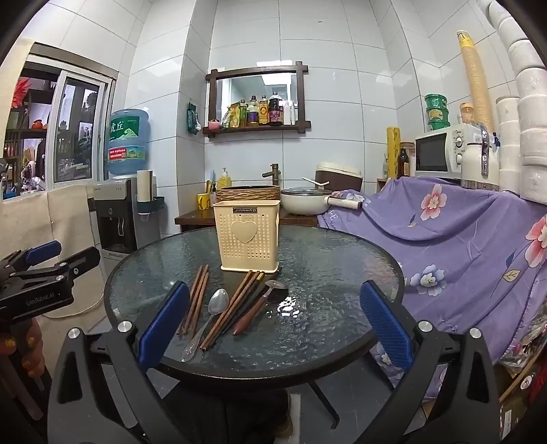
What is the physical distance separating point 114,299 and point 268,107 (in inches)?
54.44

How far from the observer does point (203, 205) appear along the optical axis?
1.375 meters

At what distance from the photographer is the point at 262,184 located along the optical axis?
1499 millimetres

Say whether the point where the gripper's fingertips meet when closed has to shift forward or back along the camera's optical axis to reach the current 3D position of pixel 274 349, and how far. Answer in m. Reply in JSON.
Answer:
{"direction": "forward", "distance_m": 0.108}

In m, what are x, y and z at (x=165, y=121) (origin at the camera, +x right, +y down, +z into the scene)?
(-0.663, -0.610, 1.065)

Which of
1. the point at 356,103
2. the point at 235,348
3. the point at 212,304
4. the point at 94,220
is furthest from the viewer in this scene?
the point at 356,103

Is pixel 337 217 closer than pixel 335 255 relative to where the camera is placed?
No

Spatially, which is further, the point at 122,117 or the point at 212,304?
the point at 122,117

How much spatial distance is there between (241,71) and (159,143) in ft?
2.669

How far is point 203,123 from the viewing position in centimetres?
141.3

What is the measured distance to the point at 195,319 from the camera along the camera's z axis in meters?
0.291

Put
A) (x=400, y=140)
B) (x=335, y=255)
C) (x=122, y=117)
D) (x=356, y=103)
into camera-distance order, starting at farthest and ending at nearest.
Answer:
1. (x=356, y=103)
2. (x=400, y=140)
3. (x=122, y=117)
4. (x=335, y=255)

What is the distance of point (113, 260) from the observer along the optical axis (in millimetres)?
973

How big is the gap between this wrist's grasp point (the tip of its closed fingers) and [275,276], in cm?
33.3

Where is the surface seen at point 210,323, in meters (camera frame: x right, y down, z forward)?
(-0.096, 0.159, 0.286)

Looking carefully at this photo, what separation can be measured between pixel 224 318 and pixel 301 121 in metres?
1.362

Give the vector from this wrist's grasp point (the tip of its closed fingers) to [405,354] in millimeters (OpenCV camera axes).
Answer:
(51, 16, -72)

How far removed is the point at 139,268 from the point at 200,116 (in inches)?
50.19

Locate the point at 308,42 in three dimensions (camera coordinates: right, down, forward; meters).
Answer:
(0.284, -1.423, 1.211)

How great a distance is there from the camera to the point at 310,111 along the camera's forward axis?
1353 millimetres

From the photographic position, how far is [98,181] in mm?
995

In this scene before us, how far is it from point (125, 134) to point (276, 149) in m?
1.007

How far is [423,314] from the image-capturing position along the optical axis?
495 mm

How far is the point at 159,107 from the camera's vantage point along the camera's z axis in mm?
1049

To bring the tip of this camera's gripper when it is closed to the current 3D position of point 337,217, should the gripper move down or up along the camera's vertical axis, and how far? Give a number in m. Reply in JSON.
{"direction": "up", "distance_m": 0.053}

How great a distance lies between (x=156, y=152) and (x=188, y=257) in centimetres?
90.1
